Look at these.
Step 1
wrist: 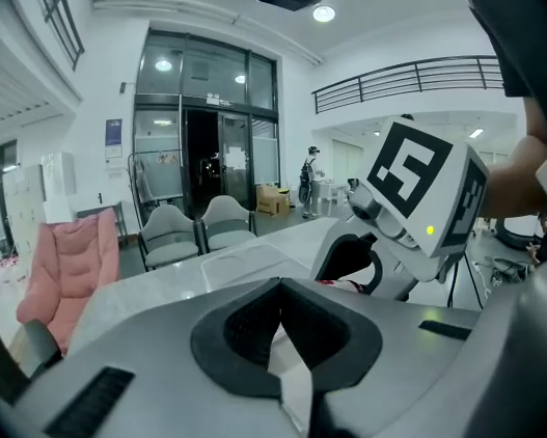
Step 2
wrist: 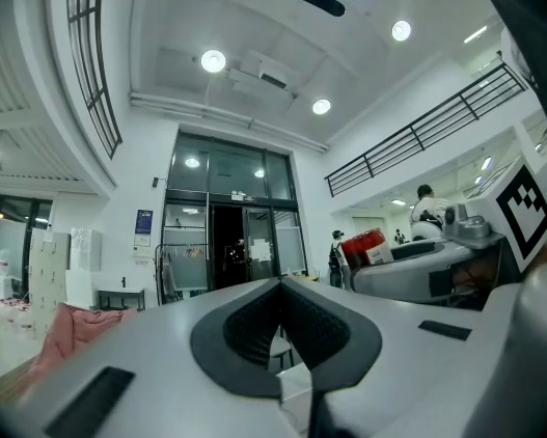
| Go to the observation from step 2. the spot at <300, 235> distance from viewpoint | 15 feet |
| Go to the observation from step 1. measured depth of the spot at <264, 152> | 14 feet |
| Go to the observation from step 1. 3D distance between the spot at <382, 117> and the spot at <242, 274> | 15 feet |
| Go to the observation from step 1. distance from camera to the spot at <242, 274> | 1 foot |
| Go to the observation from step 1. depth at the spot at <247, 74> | 10 feet |
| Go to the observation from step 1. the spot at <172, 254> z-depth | 4 feet |
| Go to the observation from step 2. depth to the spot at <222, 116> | 12 feet |
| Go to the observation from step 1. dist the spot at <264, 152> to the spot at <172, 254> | 12 feet |
